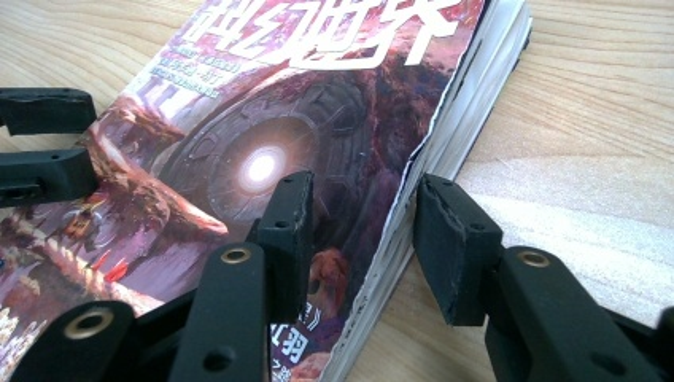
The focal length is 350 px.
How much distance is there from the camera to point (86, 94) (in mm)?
180

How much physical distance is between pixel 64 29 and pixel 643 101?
1.183ft

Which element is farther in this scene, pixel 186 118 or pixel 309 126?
pixel 186 118

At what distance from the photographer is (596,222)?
0.10 metres

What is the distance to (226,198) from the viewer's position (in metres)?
0.14

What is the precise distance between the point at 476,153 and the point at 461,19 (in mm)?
47

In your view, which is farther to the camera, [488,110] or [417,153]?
[488,110]

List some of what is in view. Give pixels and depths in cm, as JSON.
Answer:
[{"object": "magazine", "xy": [302, 120], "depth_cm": 12.6}]

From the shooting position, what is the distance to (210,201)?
0.455 feet

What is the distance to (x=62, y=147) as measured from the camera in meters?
0.20

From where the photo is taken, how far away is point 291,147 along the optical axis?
0.397 ft

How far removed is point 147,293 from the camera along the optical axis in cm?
12.8

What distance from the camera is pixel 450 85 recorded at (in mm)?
105

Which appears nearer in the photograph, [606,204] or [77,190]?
[606,204]

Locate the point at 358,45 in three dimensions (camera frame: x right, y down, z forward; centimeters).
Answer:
(0.8, -5.5, 13.1)

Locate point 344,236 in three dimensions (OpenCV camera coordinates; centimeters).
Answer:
(0.2, 1.3, 10.2)

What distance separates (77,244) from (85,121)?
74 mm

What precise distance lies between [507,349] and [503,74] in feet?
0.34
